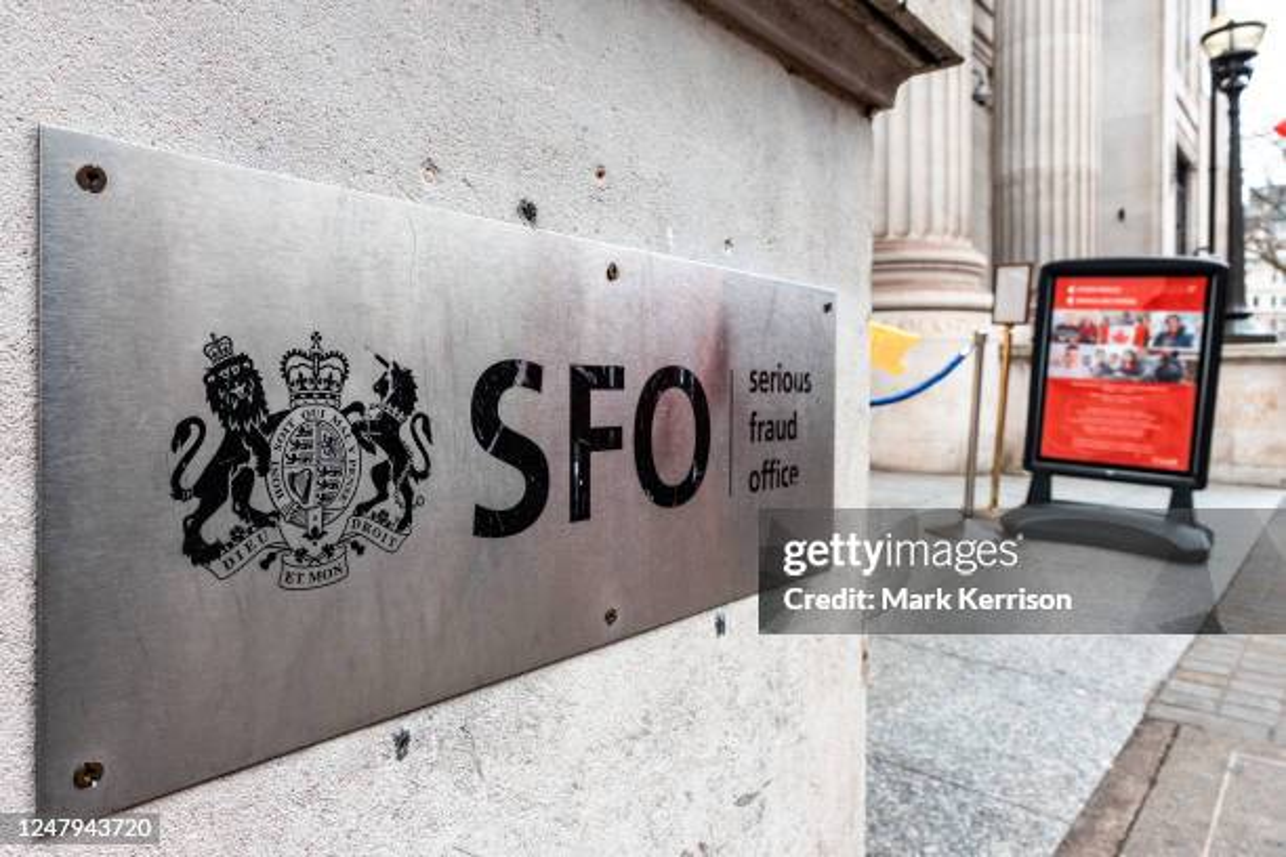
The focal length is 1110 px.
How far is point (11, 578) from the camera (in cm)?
162.3
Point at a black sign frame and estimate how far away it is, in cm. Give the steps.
Position in the image: (1202, 368)
Endpoints: (1102, 477), (1160, 259)
Span in the image = √((1160 − 1102)² + (477 − 259)²) = 226 px
Real span ≈ 98.4 cm
Depth = focal length × real span / span in the image = 1110 × 98.4 / 226 = 483.3 cm
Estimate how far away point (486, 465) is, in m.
1.859
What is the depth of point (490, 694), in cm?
189.0
